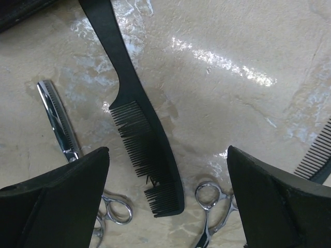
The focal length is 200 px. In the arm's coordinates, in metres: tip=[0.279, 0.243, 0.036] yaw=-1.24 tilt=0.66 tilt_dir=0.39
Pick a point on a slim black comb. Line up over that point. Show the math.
Slim black comb: at (140, 129)
Where the gripper would land: (169, 141)
Offset right in the image ≈ -0.024 m
Offset up in the image ≈ 0.010 m
Image right, in the arm's axes = (cos(yaw), sin(yaw)) = (cos(-1.24), sin(-1.24)) = (0.325, -0.946)
Image up, in the arm's axes = (-sin(yaw), cos(yaw)) = (0.946, 0.325)
Move = offset right · image right + offset up · image up = -0.024 · (0.325, -0.946) + 0.010 · (0.946, 0.325) = (0.002, 0.026) m
Target = tip + move = (0.279, 0.243) + (0.002, 0.026) = (0.281, 0.269) m
Length of the move = √(0.002² + 0.026²) = 0.026 m
Lined up before moving (within 0.02 m)? 0.026 ≥ 0.02, so no
